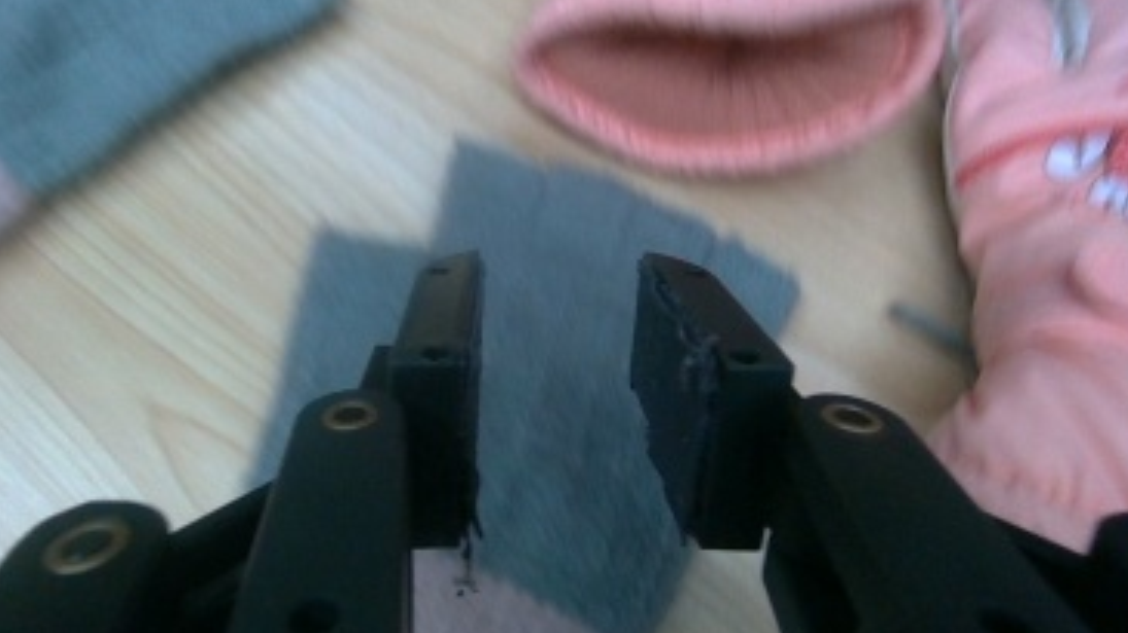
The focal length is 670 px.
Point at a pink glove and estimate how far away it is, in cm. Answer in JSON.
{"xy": [733, 47], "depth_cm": 16.9}
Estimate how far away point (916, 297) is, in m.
0.177
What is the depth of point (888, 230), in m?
0.185
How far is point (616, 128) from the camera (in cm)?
17.9
